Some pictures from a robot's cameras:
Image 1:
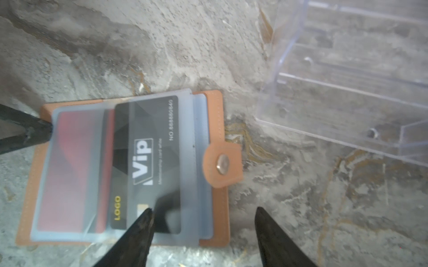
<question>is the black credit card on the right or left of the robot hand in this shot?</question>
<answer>left</answer>
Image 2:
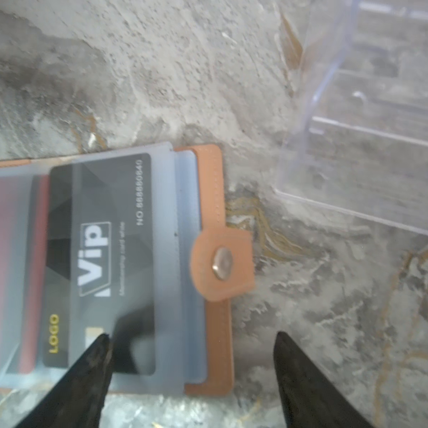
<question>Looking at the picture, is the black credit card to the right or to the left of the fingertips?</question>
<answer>left</answer>
